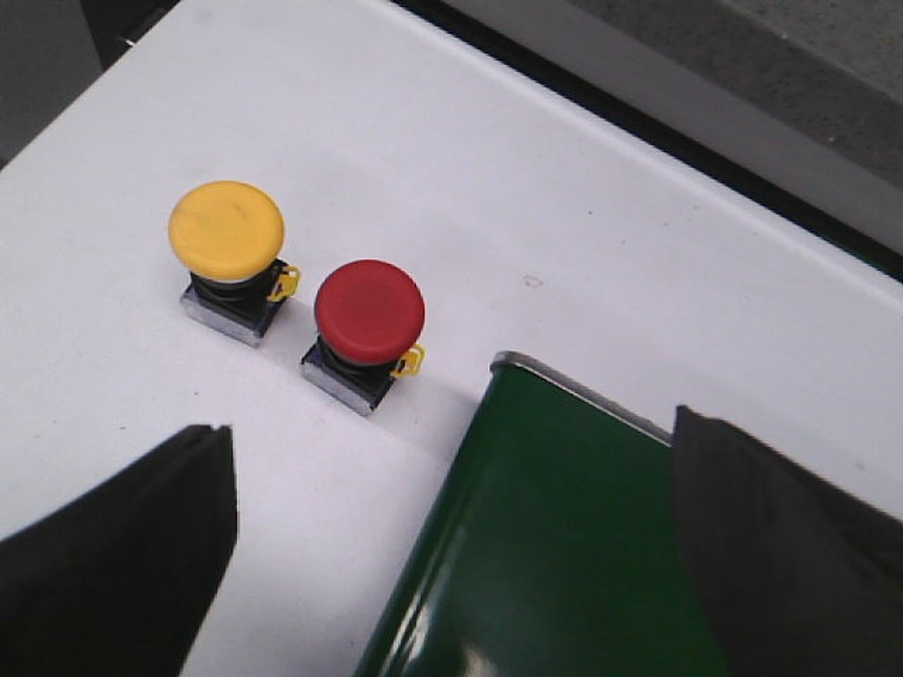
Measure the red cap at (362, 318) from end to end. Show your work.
Actual size ≈ 3.9 cm
Opposite edges: (332, 349), (407, 274)
Apparent size = √((407 - 332)² + (349 - 274)²) = 106 px
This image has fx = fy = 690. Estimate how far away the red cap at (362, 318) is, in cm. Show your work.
Distance = focal length × actual size / apparent size = 690 × 3.9 / 106 = 25.4 cm
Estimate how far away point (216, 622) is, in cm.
25.6
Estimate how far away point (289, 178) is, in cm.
33.8
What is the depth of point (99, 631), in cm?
7.3
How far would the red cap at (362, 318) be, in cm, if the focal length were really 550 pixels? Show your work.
Distance = focal length × actual size / apparent size = 550 × 3.9 / 106 = 20.2 cm
